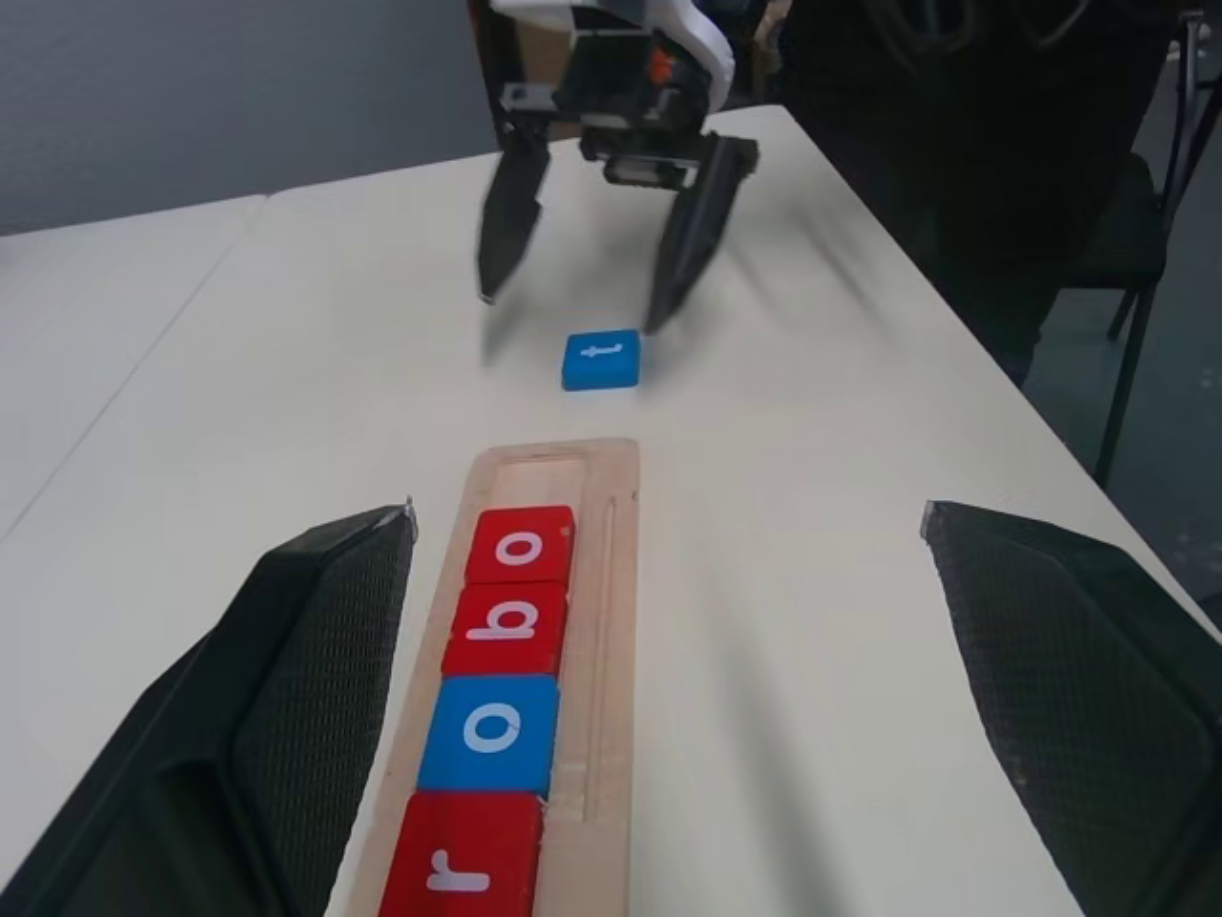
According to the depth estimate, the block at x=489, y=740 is 7.8 in from the camera.
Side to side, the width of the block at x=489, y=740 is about 1.3 in.
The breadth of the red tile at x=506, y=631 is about 1.3 in.
